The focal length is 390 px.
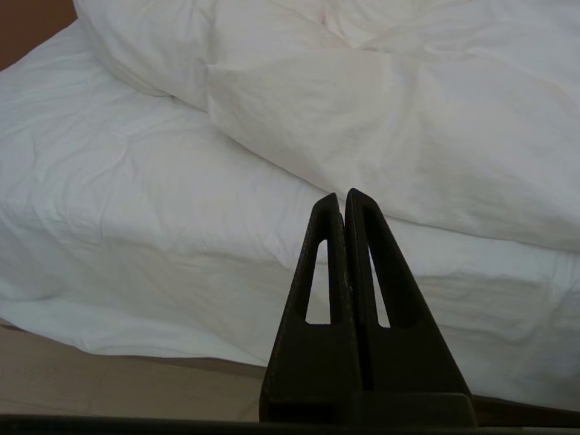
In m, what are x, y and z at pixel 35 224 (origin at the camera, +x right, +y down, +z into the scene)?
(-0.326, 0.009, 0.521)

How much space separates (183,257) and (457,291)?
318 millimetres

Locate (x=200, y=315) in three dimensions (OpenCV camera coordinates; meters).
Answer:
(-0.123, 0.135, 0.552)

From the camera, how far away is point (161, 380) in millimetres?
882

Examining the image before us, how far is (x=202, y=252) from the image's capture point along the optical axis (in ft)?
1.554

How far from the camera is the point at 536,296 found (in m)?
0.407

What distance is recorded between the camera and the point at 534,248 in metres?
0.406

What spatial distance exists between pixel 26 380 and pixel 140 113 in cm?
71.7

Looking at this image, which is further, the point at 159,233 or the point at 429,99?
the point at 159,233

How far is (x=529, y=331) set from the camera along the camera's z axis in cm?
43.2

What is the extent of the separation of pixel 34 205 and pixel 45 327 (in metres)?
0.249

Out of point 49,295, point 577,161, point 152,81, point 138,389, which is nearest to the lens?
point 577,161

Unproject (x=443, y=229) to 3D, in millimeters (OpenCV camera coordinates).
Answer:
(169, 14, 430)

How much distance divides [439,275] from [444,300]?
38 mm

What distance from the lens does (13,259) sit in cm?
58.8

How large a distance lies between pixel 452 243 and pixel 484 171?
0.275 ft

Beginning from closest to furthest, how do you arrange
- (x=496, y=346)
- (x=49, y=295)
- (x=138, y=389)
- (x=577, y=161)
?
(x=577, y=161)
(x=496, y=346)
(x=49, y=295)
(x=138, y=389)

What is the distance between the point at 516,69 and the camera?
430 mm

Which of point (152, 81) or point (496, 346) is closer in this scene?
point (496, 346)

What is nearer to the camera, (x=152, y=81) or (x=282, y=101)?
(x=282, y=101)

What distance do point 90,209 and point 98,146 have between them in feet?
0.339

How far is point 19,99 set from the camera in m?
0.645

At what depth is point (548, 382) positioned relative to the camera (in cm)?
47.4
